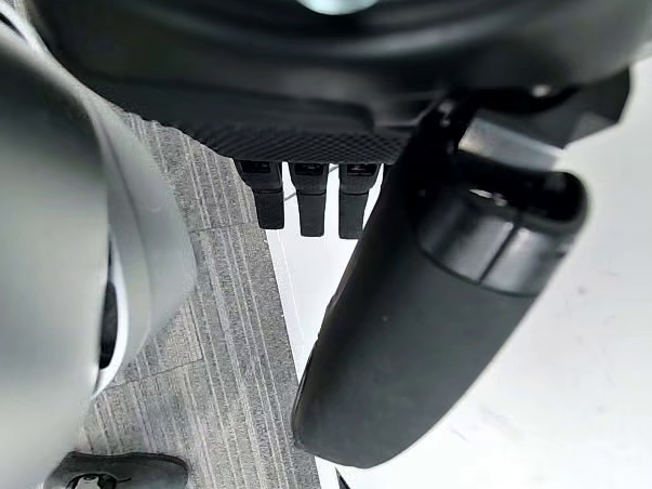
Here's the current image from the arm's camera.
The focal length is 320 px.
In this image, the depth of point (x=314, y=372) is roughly 0.06 metres.
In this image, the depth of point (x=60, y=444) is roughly 0.08 metres.
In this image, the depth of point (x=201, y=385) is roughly 0.56 metres.
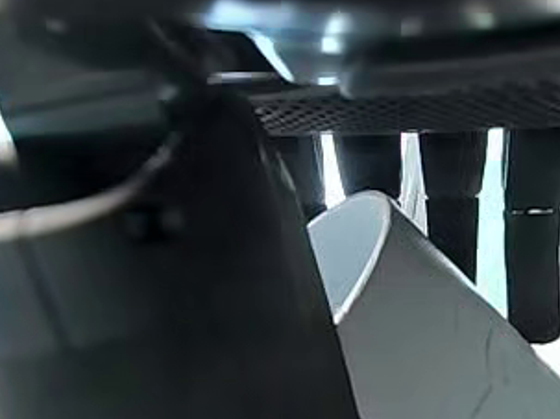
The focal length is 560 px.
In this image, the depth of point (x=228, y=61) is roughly 0.07 metres.
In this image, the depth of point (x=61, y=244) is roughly 0.05 metres.
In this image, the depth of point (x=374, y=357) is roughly 0.09 metres.
